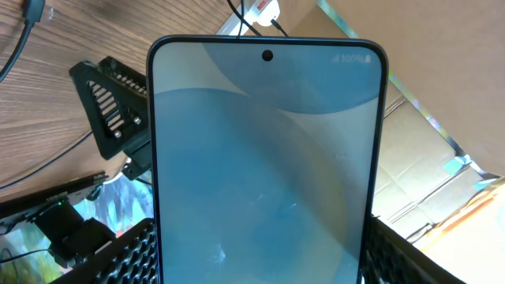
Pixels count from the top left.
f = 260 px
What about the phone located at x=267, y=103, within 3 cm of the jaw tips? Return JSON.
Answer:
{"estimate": false}
